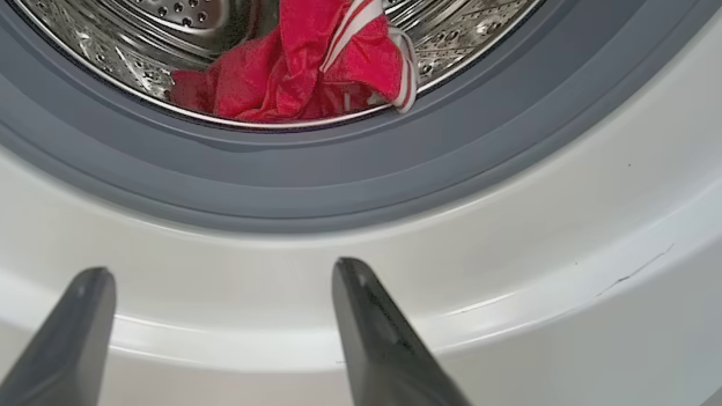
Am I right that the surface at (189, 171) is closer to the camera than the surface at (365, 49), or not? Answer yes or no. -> yes
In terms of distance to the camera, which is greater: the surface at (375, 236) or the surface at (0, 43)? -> the surface at (375, 236)
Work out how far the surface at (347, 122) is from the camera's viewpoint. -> ~12 in
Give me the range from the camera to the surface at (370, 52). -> ~12 in
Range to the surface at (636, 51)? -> ~9 in
